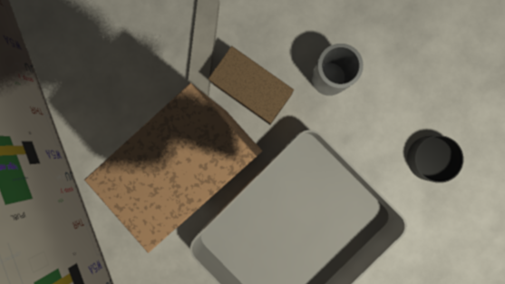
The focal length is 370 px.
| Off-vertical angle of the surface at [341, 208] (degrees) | 90 |
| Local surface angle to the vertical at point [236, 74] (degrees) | 90 |
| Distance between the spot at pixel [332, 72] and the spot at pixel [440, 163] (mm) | 185 |
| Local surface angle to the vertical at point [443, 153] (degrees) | 90 |
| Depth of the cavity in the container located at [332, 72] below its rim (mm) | 76 |
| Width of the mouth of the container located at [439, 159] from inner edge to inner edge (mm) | 56 |
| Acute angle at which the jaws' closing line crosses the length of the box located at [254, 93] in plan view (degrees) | 35 |
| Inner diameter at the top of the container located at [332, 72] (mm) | 42 |
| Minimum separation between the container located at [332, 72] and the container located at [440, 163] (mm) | 114 |
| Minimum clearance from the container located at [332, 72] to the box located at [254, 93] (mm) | 30 |
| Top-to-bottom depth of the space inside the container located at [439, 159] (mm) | 25 |
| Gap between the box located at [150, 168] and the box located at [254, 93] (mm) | 18 |
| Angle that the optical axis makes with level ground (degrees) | 87 |
